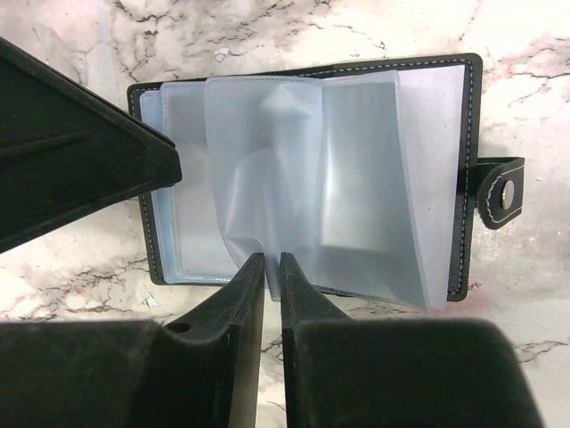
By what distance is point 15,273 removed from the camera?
22.2 cm

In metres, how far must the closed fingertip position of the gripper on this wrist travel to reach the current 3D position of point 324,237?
0.029

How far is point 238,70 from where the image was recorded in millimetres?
161

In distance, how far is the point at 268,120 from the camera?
153mm

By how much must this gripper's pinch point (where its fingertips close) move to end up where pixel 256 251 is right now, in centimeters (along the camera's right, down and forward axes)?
(-0.8, -0.3, 1.7)

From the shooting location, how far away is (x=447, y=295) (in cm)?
16.1

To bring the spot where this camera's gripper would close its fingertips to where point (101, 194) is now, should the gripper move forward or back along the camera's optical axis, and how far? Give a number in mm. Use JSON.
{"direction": "back", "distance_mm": 36}

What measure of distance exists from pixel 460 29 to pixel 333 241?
101 millimetres

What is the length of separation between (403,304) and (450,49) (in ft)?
0.358

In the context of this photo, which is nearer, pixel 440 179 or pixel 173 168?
pixel 173 168

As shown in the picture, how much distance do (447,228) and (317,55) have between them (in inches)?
3.73

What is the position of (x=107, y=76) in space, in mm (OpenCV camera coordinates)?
(-92, -71, 177)

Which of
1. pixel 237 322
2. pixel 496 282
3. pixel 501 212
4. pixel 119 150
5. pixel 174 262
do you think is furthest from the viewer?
pixel 174 262

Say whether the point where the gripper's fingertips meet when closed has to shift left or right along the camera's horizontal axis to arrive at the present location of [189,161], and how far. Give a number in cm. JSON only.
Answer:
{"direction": "left", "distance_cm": 4.2}

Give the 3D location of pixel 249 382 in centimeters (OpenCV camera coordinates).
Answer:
(-0.9, 4.1, 8.6)

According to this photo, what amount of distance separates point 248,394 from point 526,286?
13.5cm

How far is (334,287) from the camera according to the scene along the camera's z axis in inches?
6.63

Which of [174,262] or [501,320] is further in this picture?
[174,262]

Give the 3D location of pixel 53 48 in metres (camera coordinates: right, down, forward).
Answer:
(-0.122, -0.087, 0.180)

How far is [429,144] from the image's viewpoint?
14.6 centimetres

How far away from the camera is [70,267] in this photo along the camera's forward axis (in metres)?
0.210

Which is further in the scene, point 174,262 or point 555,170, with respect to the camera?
point 174,262

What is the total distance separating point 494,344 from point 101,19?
0.208 m

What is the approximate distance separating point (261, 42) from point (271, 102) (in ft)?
0.097

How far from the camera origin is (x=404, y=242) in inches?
5.87

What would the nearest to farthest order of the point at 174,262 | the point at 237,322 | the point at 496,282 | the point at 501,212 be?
the point at 237,322 → the point at 501,212 → the point at 496,282 → the point at 174,262

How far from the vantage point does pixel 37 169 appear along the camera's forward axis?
99 millimetres
